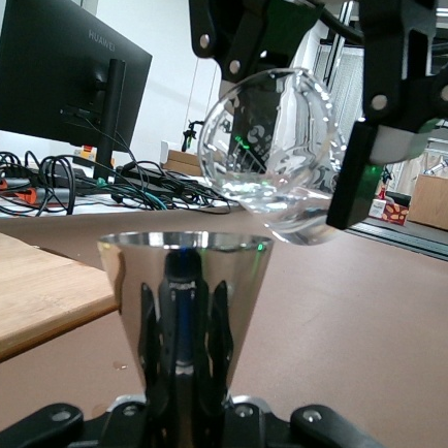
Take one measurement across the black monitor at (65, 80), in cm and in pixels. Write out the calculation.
Physical span ≈ 32.0 cm
Edge pixels: (50, 138), (84, 9)
Span in pixels = √((84 − 50)² + (138 − 9)²) = 133 px
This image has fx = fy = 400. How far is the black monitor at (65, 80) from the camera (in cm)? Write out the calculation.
Distance from the camera = focal length × physical span / span in pixels = 400 × 32.0 / 133 = 96.2 cm
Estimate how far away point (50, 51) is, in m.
0.891
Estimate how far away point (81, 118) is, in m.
1.049
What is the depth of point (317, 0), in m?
0.203
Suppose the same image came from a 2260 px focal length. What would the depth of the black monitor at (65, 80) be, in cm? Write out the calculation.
Distance from the camera = focal length × physical span / span in pixels = 2260 × 32.0 / 133 = 543.8 cm
